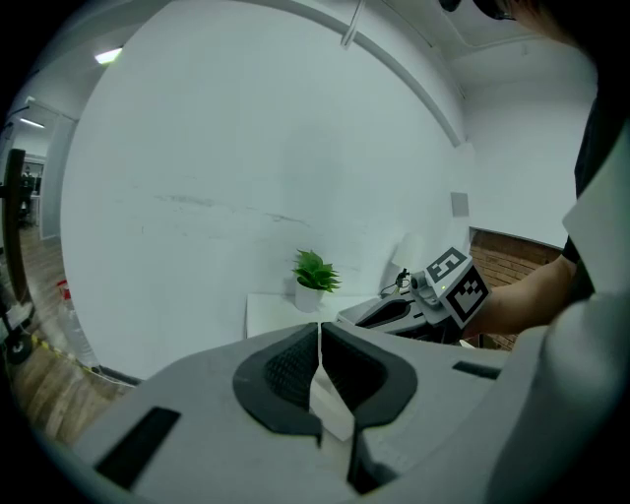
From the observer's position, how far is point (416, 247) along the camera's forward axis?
637 millimetres

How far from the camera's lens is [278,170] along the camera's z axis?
18.00 inches

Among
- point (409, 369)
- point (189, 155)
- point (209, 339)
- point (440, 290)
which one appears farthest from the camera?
point (209, 339)

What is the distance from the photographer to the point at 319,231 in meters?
0.573

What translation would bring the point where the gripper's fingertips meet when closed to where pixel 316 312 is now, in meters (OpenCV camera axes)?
(-0.006, 0.168, 0.405)

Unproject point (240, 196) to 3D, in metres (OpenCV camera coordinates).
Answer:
(-0.241, -0.177, 0.433)

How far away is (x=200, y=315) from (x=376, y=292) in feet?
2.817

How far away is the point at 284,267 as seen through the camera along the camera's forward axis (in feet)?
1.802

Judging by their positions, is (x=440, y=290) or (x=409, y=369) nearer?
(x=409, y=369)

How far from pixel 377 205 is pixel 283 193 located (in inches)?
17.23

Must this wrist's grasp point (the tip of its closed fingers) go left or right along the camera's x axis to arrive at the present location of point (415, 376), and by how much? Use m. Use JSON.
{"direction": "right", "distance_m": 0.031}

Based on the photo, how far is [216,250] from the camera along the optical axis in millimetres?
438

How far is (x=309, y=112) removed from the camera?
0.435 metres

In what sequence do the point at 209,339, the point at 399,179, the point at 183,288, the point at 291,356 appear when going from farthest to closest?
the point at 399,179 > the point at 209,339 > the point at 183,288 > the point at 291,356

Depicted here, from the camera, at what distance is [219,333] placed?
0.492m

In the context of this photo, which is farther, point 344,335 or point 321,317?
point 321,317

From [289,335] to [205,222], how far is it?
48.7cm

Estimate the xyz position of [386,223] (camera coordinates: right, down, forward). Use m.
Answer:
(0.359, -0.140, 0.711)

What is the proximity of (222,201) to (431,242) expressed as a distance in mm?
1295

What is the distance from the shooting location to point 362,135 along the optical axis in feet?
1.771

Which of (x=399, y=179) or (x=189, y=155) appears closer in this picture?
(x=189, y=155)

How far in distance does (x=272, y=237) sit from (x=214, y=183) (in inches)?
10.27

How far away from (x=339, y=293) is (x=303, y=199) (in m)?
0.453

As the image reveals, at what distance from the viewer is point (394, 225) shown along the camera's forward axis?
740 millimetres

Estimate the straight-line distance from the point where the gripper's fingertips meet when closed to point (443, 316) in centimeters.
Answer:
14.7

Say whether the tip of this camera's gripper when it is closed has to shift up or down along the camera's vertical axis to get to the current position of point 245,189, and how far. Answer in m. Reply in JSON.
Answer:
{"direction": "up", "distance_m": 0.253}

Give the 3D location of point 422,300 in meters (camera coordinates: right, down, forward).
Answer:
(0.149, 0.069, 0.176)
